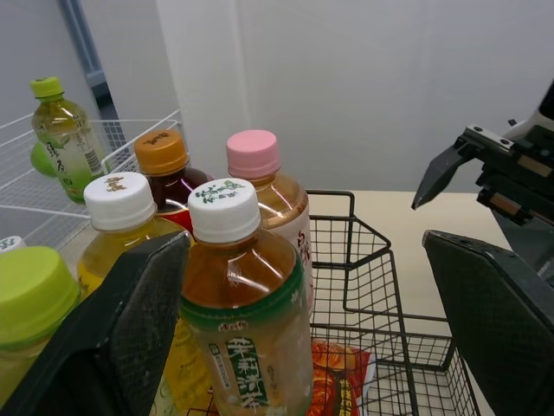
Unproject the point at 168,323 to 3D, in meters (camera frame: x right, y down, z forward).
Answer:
(-0.026, 0.027, 0.080)

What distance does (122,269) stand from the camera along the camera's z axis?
7.2 centimetres

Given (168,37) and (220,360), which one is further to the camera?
(168,37)

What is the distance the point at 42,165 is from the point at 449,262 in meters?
0.567

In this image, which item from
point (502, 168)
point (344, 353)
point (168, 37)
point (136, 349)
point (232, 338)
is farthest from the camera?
point (168, 37)

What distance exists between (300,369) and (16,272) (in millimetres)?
142

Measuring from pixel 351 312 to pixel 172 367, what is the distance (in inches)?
10.95

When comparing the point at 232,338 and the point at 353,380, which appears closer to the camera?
the point at 232,338

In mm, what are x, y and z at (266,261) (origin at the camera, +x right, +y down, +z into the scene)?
(-5, 24, 155)

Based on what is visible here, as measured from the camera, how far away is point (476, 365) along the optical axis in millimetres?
76

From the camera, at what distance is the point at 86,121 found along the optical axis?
0.419 m

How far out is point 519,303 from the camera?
0.208ft

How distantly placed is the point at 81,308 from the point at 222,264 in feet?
0.292

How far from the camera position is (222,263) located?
15.1 cm

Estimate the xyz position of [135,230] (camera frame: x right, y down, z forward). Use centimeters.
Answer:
(-6.9, 1.1, 16.5)

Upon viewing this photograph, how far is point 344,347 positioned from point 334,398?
0.057m

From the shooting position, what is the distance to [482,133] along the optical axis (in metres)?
0.219

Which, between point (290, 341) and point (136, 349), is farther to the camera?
point (290, 341)

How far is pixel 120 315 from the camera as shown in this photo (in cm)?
6.0

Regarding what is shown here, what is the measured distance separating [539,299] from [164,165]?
7.55 inches

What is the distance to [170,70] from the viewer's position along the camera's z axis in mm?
841

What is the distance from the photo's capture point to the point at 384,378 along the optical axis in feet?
1.143

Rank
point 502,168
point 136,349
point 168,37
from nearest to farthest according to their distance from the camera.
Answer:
1. point 136,349
2. point 502,168
3. point 168,37
